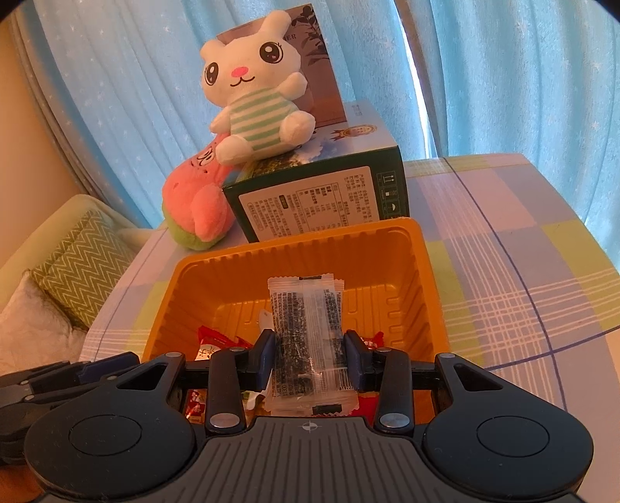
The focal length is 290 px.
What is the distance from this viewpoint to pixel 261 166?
31.4 cm

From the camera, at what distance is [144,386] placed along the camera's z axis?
0.236ft

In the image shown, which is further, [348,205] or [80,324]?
[80,324]

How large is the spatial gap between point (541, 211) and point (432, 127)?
26.2 cm

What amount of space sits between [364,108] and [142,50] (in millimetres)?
644

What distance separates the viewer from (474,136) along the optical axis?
0.499 meters

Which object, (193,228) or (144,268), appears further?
(144,268)

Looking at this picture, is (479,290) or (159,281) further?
(159,281)

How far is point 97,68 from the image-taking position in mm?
624

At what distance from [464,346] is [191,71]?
0.769 metres

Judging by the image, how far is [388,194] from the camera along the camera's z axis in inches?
11.86

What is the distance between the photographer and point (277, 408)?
120 millimetres

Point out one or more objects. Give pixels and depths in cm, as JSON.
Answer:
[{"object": "white bunny plush", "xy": [255, 89], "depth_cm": 26.5}, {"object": "pink starfish plush", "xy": [197, 193], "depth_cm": 39.6}, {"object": "dark green box", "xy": [321, 197], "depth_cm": 31.1}, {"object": "sofa cushion", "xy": [78, 263], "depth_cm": 82.9}, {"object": "orange plastic tray", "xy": [294, 247], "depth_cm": 28.3}]

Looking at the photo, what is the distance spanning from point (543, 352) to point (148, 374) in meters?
0.292

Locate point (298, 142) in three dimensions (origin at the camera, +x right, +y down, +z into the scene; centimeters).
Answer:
(-1.1, -13.4, 29.1)

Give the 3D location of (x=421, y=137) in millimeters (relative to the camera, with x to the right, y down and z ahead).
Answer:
(213, -246, 484)

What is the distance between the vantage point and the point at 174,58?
52.0cm

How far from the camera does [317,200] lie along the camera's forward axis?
0.314m
